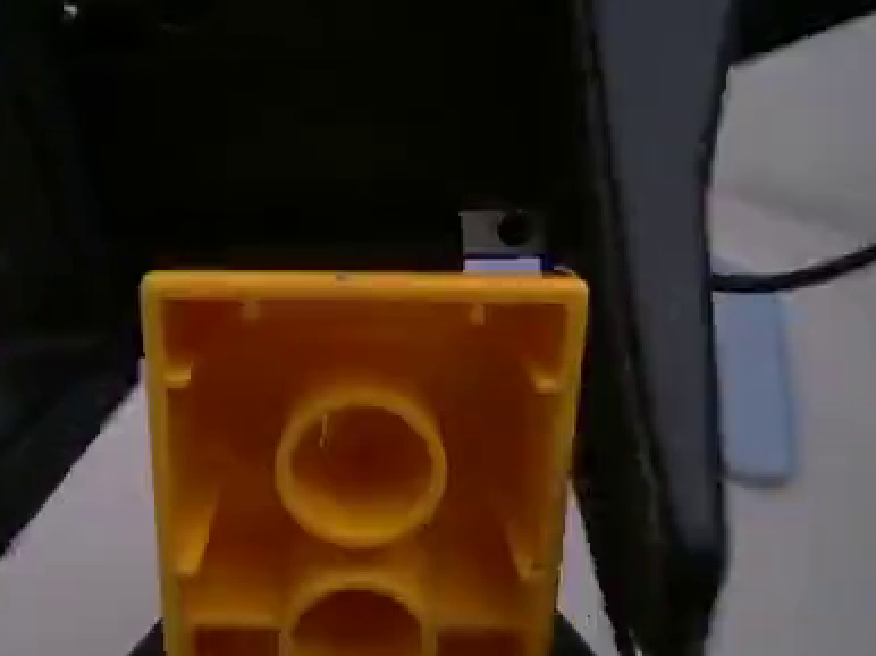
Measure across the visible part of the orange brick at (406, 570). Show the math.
True span ≈ 3.1 cm
Edges: (159, 570), (559, 570)
Span in the image = 559 − 159 = 400 px
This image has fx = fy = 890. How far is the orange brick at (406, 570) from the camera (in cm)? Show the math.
Depth = focal length × true span ÷ span in the image = 890 × 3.1 ÷ 400 = 6.9 cm
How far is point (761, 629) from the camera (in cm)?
45.5
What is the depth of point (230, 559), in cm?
7.4
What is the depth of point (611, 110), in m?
0.077
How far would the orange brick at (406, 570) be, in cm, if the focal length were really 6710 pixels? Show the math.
Depth = focal length × true span ÷ span in the image = 6710 × 3.1 ÷ 400 = 52.0 cm
